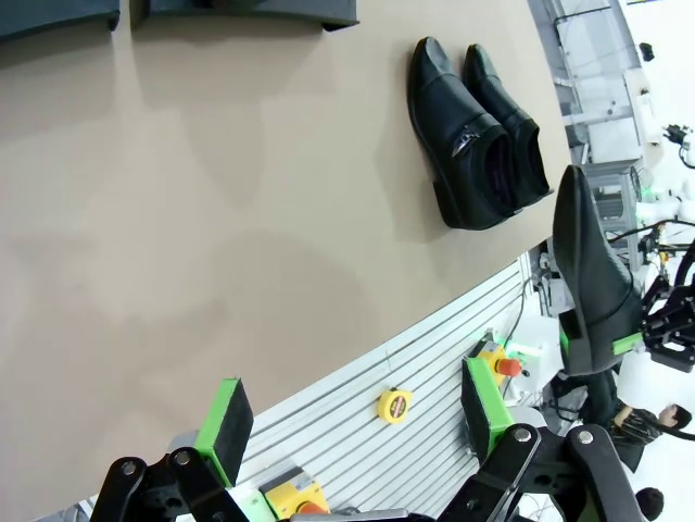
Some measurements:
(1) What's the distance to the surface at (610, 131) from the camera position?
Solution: Roughly 3150 mm.
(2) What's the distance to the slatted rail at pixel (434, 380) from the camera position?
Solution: Roughly 738 mm.
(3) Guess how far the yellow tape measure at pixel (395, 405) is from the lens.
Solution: Roughly 644 mm.
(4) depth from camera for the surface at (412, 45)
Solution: Roughly 490 mm.
